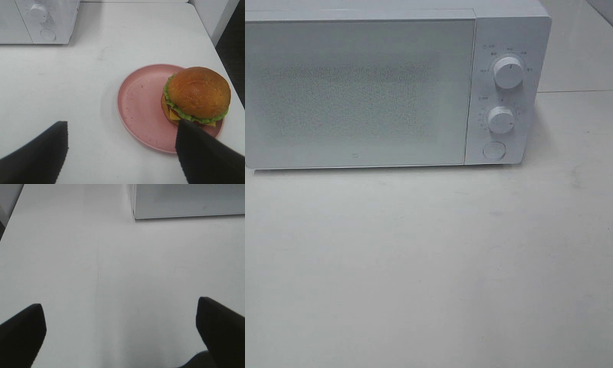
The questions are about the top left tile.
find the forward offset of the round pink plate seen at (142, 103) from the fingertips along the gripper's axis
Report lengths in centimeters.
26.2 cm.
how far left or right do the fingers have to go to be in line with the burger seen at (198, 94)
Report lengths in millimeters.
124 mm right.
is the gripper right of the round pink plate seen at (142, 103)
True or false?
False.
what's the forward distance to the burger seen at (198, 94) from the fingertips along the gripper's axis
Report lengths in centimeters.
17.7 cm.
